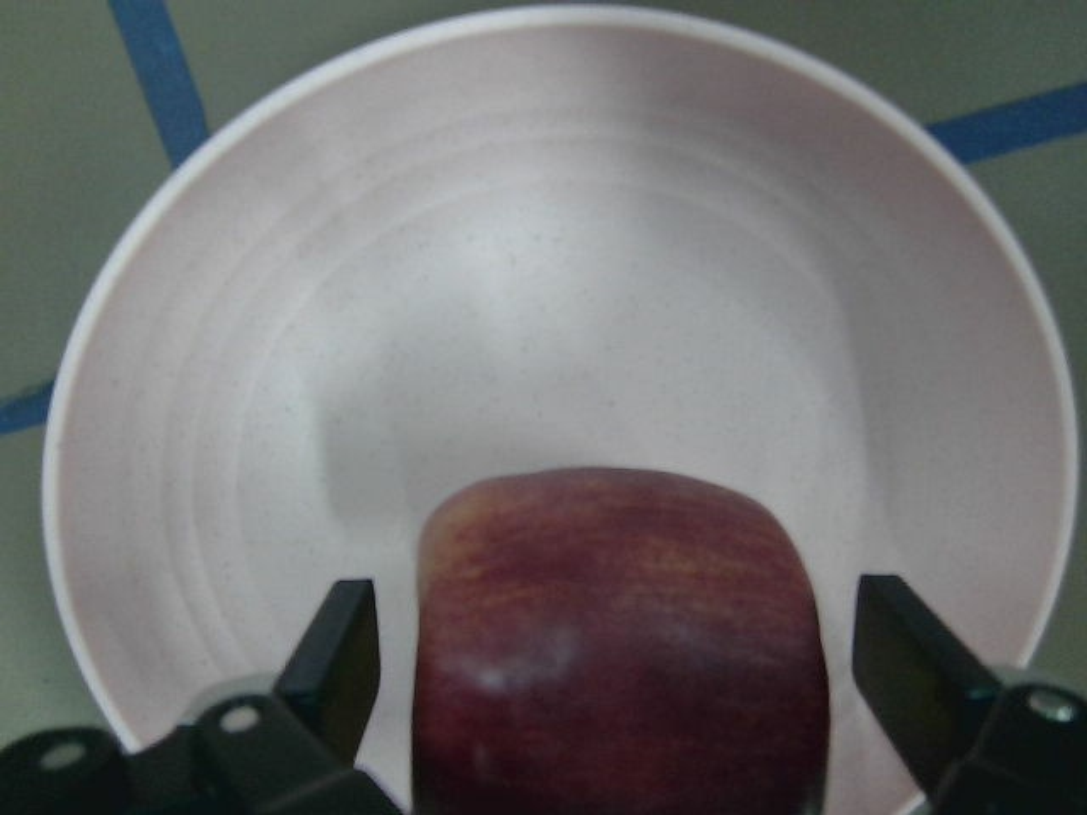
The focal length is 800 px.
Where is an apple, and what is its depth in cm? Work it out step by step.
Position in the image: (620, 654)
Opposite edges: (420, 641), (821, 641)
Size in pixels = 821 − 420 = 401 px
Physical size ≈ 6.3 cm
Distance = focal length × physical size / size in pixels = 800 × 6.3 / 401 = 12.6 cm
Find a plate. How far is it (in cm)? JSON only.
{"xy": [530, 238], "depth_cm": 15.7}
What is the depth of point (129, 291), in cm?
13.4
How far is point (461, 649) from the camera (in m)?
0.12
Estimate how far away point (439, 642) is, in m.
0.12
